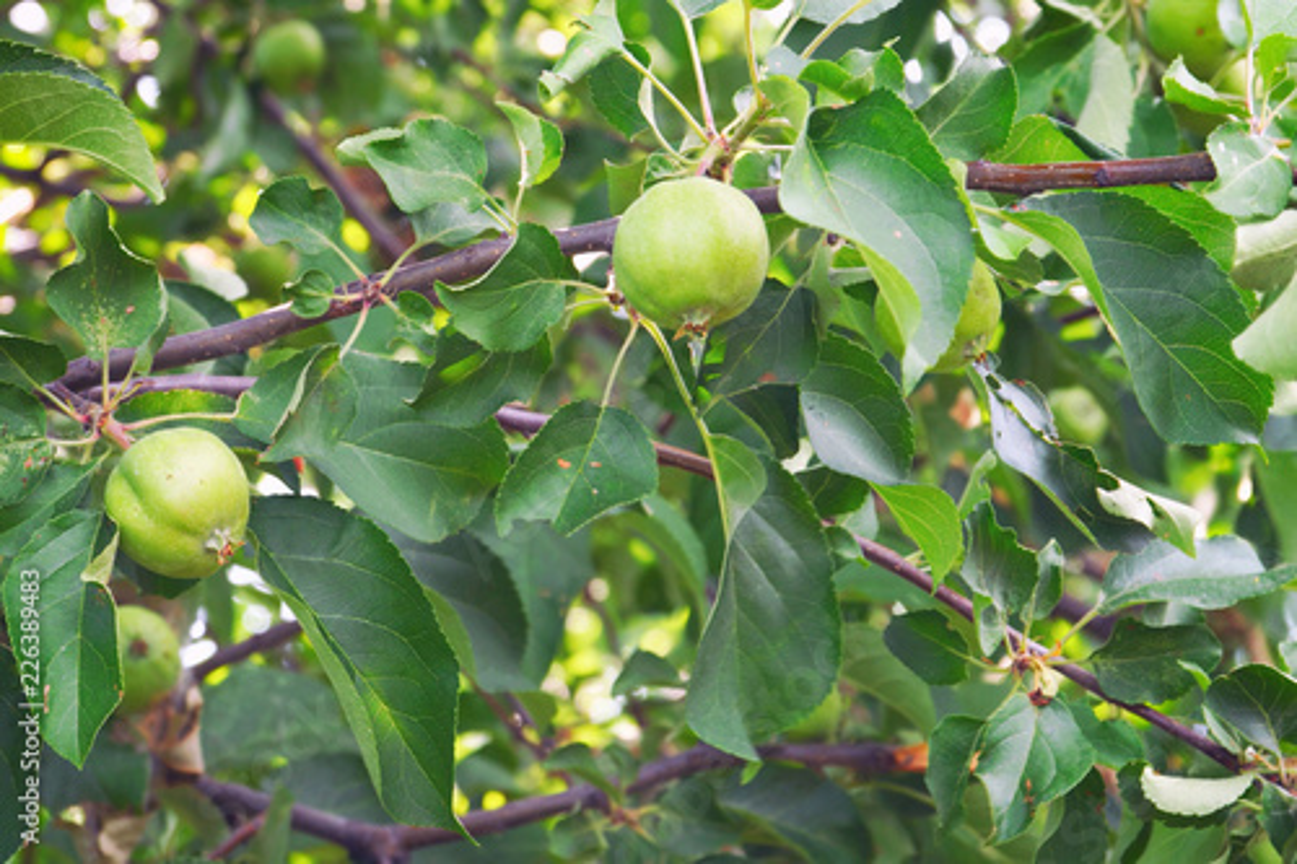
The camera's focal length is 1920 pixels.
[INFO] Euclidean the point at (97, 535)–the green leaf at (369, 647) (inches): 3.0
[INFO] dist the unripe green apple at (691, 252) to the point at (1238, 413) (inches): 6.1
[INFO] distance between the green apple at (180, 502) and the thin twig at (597, 240) (inches): 5.1
[INFO] the thin twig at (597, 240) depth from viewpoint (inches): 20.3
[INFO] the unripe green apple at (691, 252) depth estimate (inches): 18.1
[INFO] distance from camera to the green leaf at (369, 647) (inches): 20.2
[INFO] camera-to-green apple at (180, 502) distance (inches): 19.3
[INFO] the point at (896, 169) distance to camera (inches): 17.8
